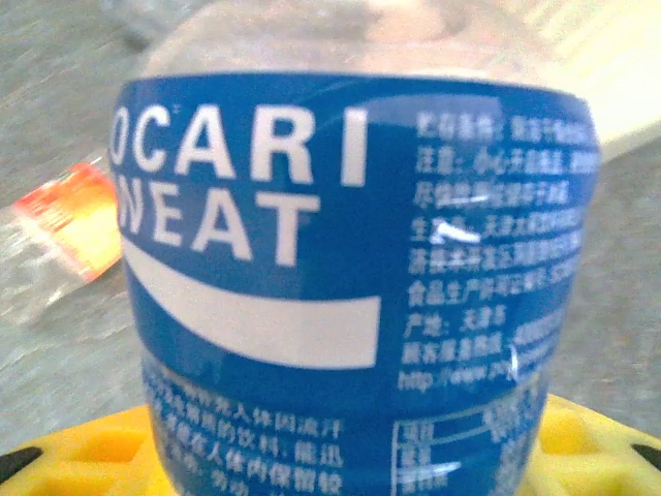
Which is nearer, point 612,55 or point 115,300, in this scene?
point 612,55

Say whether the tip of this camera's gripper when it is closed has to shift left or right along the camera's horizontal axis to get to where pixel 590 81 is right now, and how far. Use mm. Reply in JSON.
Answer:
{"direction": "right", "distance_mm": 129}

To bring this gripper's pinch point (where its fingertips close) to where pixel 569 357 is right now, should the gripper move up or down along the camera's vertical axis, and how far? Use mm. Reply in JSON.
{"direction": "down", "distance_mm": 57}

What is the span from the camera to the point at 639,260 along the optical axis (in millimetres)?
398

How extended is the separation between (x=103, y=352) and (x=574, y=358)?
14.26 inches

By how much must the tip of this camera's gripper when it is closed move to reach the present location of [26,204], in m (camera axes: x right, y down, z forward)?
(-0.157, -0.058, 0.116)

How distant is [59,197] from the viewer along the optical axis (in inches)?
8.55

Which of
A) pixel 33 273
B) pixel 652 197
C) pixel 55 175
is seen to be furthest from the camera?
pixel 652 197

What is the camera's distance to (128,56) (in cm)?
31.8

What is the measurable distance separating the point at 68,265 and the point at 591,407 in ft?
1.294

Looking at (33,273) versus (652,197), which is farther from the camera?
(652,197)

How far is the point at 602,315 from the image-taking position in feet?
1.195

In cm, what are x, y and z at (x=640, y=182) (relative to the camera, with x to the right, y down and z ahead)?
(34.1, -7.2, 43.5)

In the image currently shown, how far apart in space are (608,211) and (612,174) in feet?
0.161

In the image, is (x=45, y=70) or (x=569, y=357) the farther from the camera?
(x=569, y=357)

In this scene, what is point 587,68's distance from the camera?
0.633 feet

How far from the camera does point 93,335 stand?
0.251 meters

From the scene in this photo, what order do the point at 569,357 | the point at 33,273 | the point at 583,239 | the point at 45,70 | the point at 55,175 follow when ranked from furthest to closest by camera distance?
the point at 583,239, the point at 569,357, the point at 45,70, the point at 55,175, the point at 33,273

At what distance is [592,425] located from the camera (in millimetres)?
66

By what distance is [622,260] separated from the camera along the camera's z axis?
39.2 cm

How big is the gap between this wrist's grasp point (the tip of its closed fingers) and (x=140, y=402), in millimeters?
201

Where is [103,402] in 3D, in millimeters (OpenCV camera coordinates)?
(-133, 92, 242)

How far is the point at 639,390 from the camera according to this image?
13.77 inches

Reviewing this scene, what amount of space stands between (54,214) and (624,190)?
1.661ft

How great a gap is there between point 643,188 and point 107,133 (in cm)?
52.1

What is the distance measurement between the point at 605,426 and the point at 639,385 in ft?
1.236

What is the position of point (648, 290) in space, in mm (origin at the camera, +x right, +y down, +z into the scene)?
(311, 40, 388)
